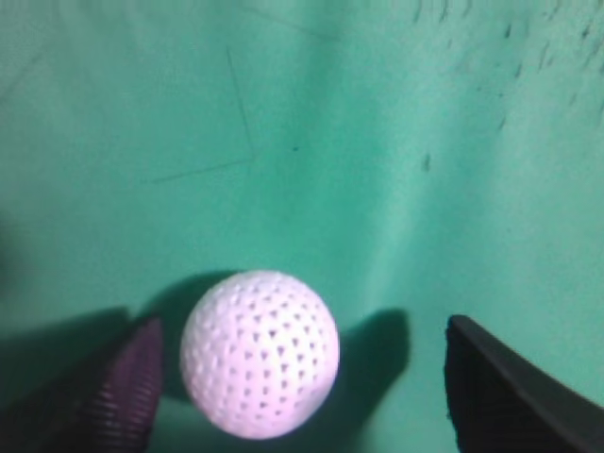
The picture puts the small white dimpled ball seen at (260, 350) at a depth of 11.1 centimetres.
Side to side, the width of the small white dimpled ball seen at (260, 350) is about 4.0 centimetres.
